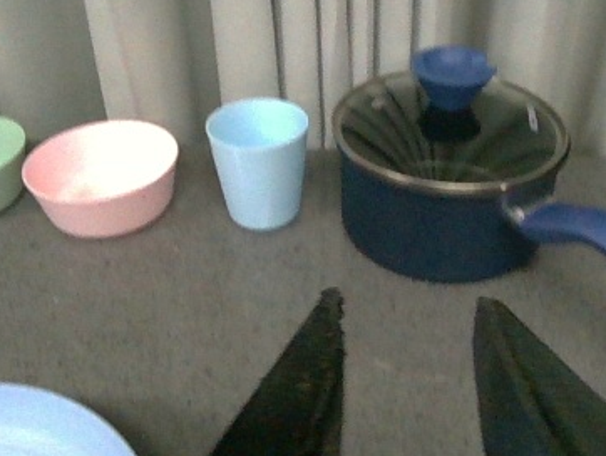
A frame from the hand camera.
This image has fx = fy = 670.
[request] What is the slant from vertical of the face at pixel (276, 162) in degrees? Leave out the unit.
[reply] 7
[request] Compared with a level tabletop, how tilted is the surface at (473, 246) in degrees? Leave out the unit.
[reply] 82
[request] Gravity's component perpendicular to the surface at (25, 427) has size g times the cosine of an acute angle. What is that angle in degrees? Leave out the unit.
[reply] 52
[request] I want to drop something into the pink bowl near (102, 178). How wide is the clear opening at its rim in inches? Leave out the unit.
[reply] 4.3
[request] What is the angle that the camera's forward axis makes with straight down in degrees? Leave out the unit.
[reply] 54
